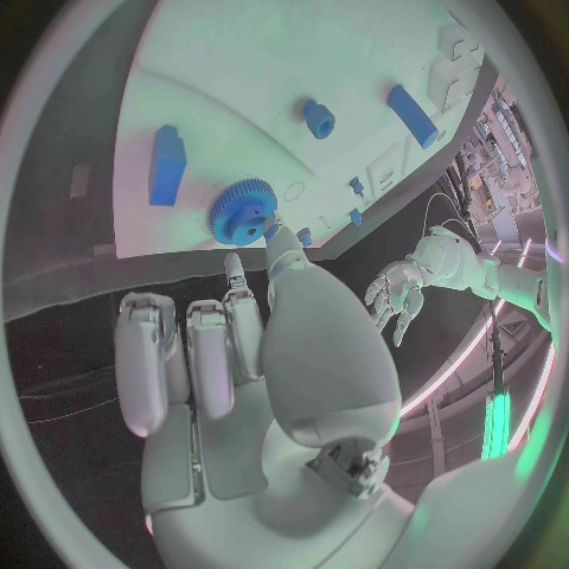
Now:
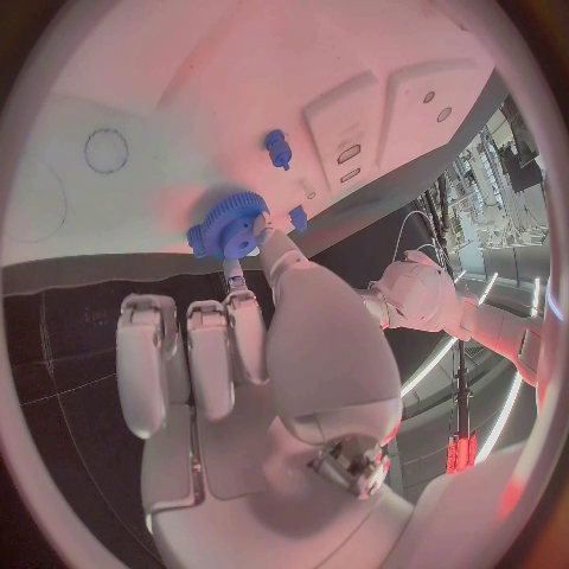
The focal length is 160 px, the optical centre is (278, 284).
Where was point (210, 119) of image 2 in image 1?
[335, 176]
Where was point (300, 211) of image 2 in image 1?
[356, 211]
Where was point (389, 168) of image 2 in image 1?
[410, 172]
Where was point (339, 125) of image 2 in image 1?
[383, 167]
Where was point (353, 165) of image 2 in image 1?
[388, 180]
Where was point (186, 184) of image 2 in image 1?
[313, 204]
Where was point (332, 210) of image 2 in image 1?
[373, 206]
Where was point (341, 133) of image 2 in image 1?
[383, 170]
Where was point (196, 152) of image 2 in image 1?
[324, 189]
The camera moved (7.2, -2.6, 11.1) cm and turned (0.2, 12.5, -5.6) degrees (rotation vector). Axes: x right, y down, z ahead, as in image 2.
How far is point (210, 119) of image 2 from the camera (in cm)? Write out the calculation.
Same point in image 1: (335, 176)
Lens distortion: too large to triangulate
Depth ≈ 6.0 cm
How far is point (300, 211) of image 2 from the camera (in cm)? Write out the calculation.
Same point in image 1: (356, 211)
Lens distortion: too large to triangulate
Depth ≈ 19.9 cm
